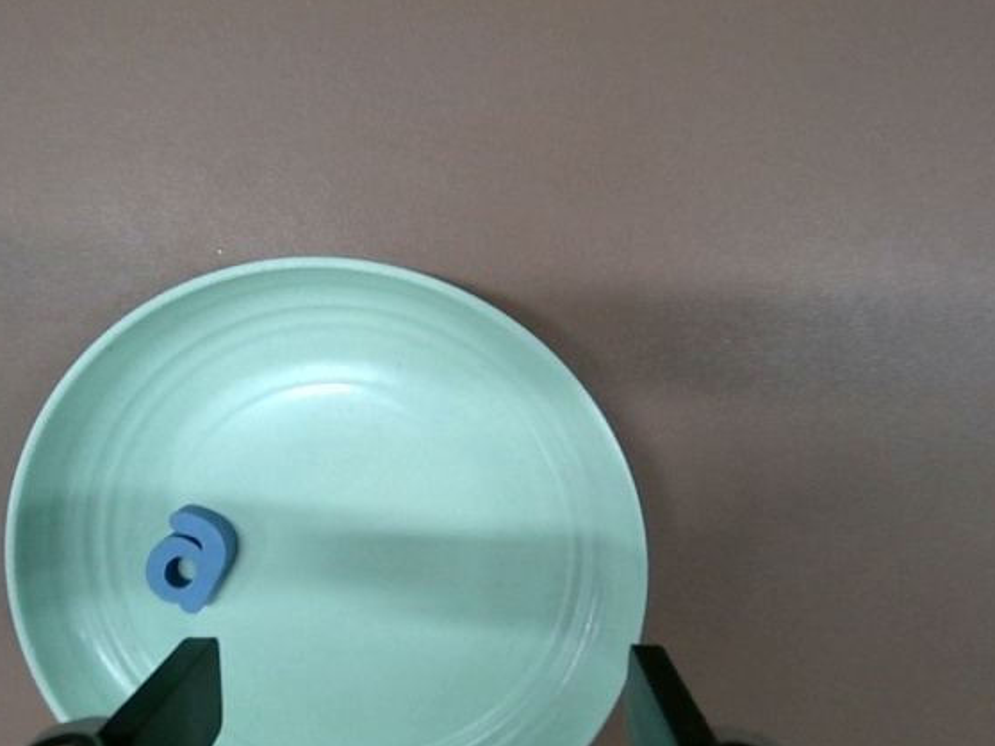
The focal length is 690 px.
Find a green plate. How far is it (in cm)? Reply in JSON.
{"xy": [464, 373], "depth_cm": 22.2}
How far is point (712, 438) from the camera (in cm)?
23.3
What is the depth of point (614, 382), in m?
0.23
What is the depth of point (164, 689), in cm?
12.5
